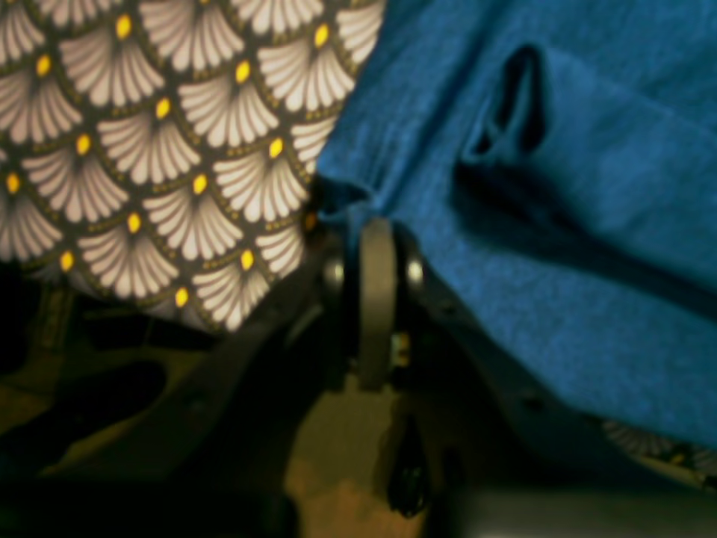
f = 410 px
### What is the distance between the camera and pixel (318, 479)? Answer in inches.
38.3

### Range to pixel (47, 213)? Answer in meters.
0.135

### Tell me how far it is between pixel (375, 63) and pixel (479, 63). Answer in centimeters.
3.3

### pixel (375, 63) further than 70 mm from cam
yes

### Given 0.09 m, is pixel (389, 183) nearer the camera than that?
no

